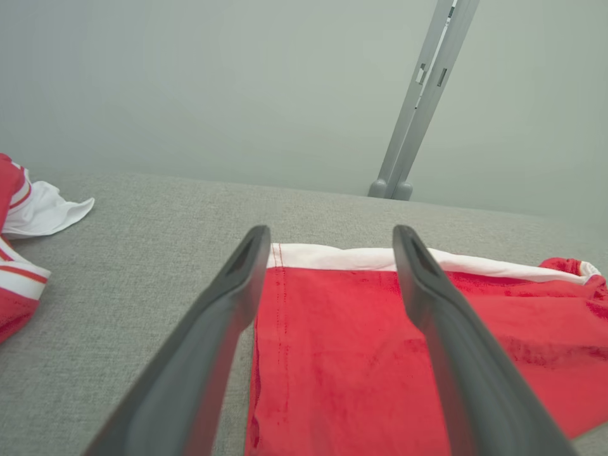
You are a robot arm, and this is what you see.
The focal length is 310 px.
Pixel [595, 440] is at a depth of 18.0 cm.
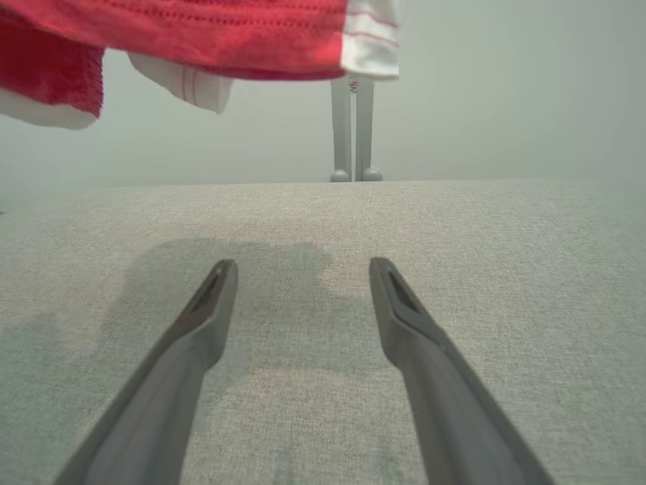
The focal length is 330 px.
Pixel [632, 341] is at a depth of 20.9 cm.
